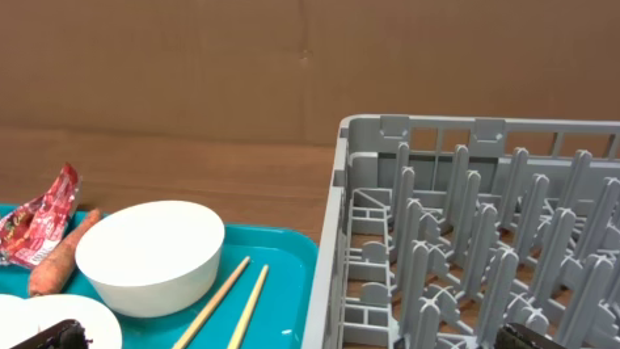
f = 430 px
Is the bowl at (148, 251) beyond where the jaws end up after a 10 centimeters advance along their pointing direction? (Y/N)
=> Y
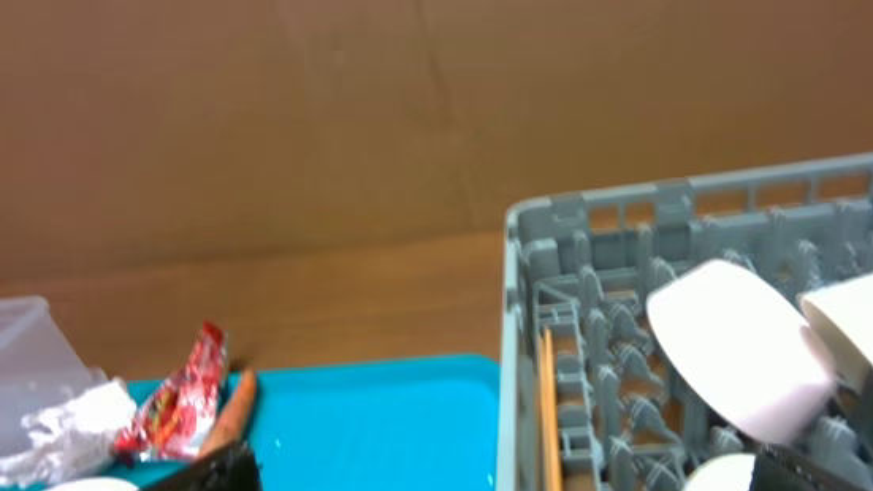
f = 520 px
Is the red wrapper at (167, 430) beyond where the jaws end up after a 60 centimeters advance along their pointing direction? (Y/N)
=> N
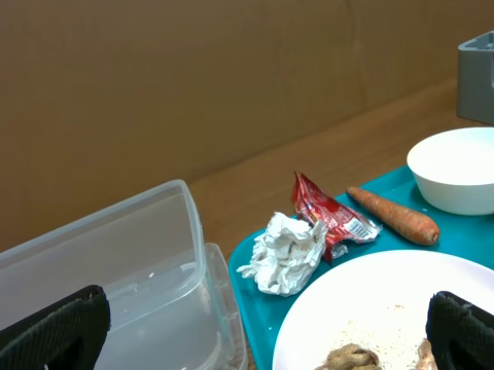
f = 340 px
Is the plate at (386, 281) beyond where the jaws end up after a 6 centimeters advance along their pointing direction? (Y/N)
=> Y
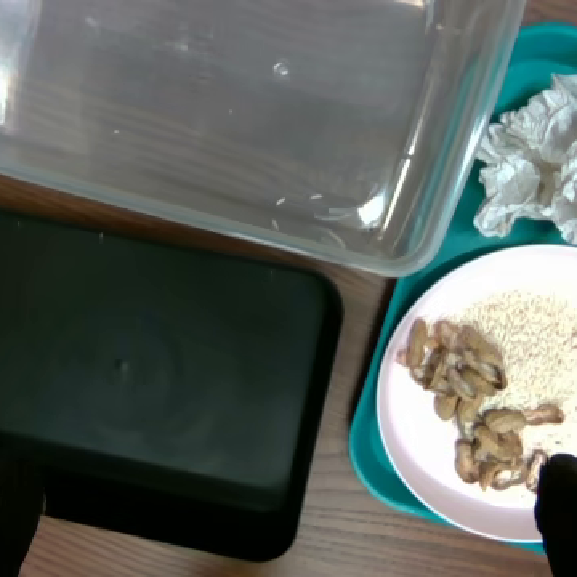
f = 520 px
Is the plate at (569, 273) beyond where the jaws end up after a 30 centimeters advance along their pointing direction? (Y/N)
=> N
